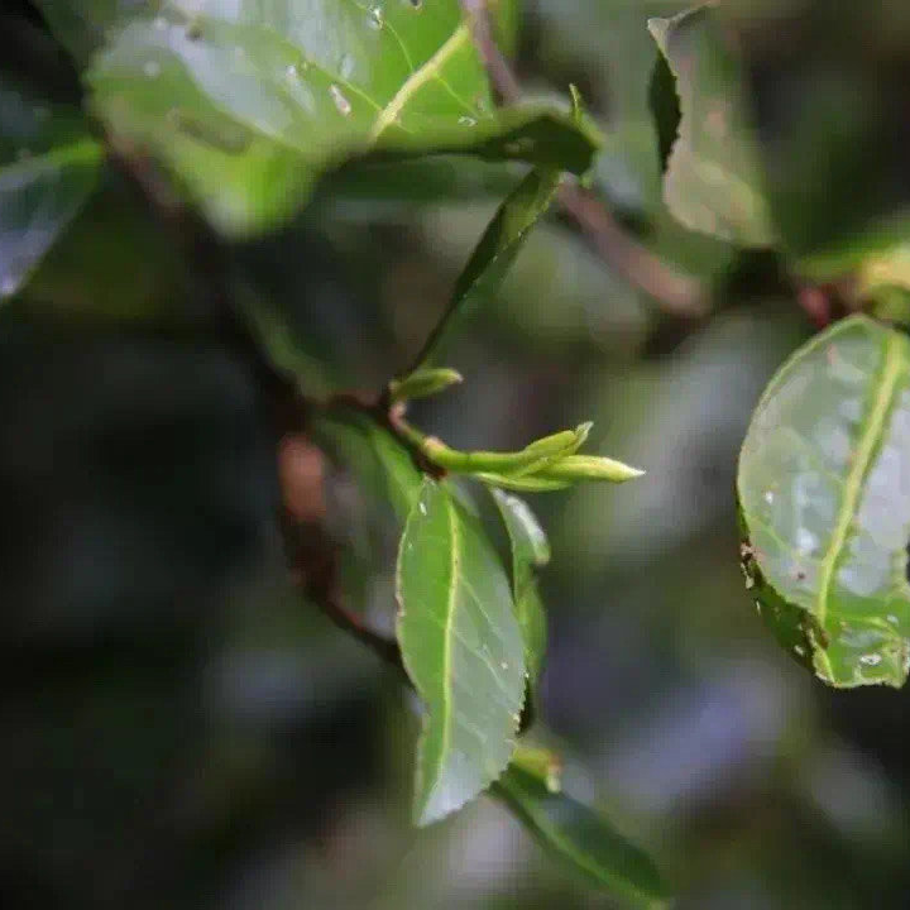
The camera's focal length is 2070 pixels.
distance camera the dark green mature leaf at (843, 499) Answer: ~9.4 in.
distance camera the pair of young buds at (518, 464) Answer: ~9.0 in.
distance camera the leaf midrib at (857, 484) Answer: ~9.5 in.
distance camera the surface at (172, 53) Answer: ~8.3 in.
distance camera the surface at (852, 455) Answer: ~9.6 in.
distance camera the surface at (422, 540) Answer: ~8.7 in.
